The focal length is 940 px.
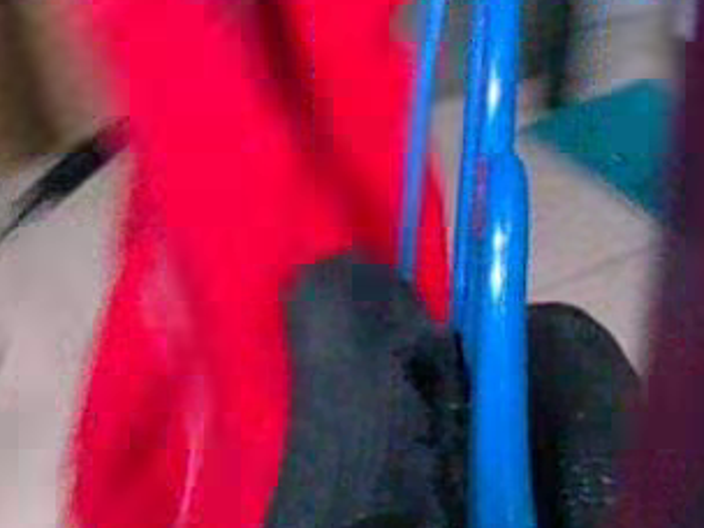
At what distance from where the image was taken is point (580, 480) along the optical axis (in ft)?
0.232

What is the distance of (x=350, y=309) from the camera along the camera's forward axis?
8.1cm

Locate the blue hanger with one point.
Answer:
[499, 172]

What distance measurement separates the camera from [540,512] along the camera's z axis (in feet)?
0.228

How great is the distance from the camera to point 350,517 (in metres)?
0.065

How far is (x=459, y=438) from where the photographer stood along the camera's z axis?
69mm
